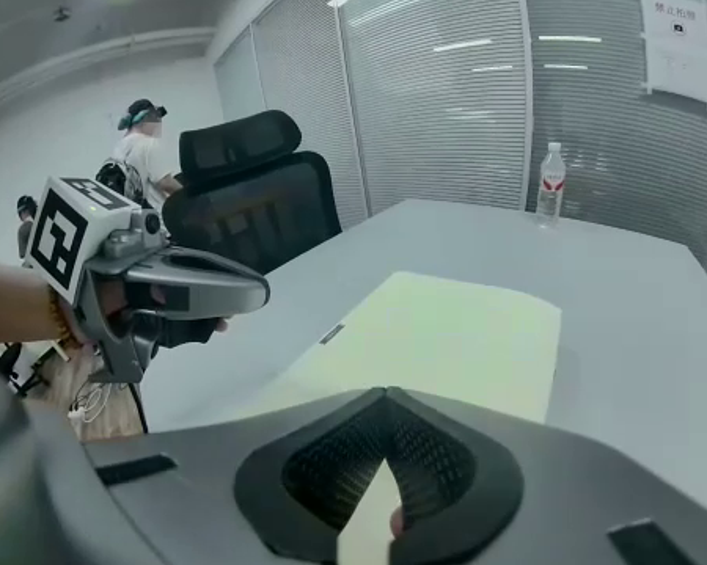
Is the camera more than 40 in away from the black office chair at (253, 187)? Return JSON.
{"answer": false}
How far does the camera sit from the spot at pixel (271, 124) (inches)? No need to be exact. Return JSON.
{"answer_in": 22}
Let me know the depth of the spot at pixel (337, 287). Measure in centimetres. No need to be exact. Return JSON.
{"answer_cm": 44}
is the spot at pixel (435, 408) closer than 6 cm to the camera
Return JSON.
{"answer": false}
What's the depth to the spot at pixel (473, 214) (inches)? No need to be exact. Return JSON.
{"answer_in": 25}
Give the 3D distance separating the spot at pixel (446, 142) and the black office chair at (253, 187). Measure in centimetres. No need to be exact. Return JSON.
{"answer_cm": 94}
